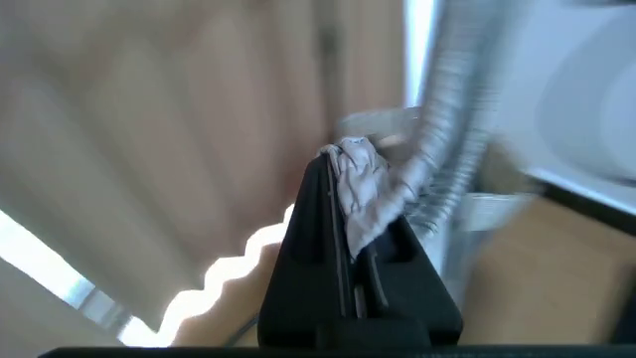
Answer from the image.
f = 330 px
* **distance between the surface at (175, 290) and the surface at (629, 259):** 146.1 cm.
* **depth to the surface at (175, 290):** 98.1 cm.
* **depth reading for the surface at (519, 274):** 102.9 cm.
